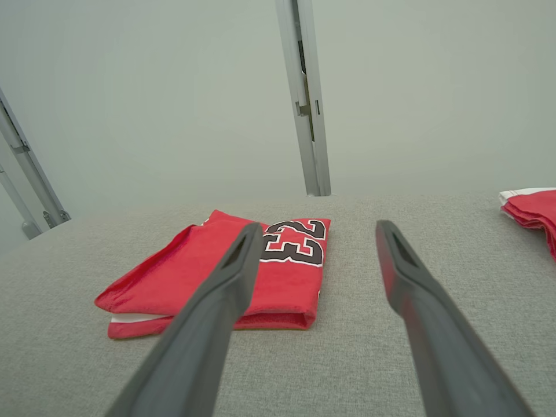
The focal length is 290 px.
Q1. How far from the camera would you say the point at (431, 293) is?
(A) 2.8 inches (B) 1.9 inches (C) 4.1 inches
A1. (A)

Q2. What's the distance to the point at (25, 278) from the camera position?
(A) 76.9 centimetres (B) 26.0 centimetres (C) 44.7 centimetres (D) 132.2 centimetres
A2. (C)

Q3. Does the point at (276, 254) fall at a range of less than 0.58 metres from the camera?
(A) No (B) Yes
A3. (B)

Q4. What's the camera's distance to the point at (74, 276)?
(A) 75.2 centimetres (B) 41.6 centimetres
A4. (B)

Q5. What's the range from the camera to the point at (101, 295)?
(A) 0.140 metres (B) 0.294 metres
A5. (B)

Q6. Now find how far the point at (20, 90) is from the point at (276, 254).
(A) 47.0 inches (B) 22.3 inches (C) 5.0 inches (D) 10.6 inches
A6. (A)

